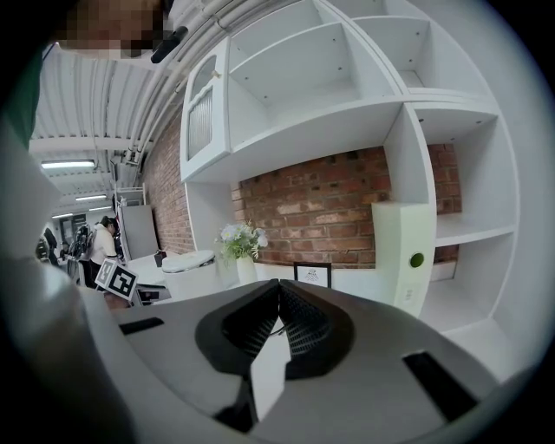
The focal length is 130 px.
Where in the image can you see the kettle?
[187,274]

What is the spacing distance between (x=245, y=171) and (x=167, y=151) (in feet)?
5.515

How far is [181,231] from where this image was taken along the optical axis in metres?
1.241

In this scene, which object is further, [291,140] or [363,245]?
[363,245]

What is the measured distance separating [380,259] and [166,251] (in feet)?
7.707

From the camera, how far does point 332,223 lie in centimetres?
53.0

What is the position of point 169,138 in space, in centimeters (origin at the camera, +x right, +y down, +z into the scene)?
(-144.6, -102.3, 127.3)

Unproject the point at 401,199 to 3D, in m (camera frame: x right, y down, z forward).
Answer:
(0.328, -0.043, 0.277)

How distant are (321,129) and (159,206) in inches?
94.60

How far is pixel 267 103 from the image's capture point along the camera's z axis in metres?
0.493

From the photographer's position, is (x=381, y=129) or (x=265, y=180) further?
(x=265, y=180)

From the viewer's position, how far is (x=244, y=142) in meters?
0.301

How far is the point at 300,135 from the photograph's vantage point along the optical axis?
0.283 metres

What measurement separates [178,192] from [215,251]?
108.2 cm

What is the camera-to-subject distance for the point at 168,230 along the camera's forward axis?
1481mm

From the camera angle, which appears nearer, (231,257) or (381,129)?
(381,129)

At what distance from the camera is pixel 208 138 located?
350 mm

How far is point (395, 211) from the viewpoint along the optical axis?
17.5 cm
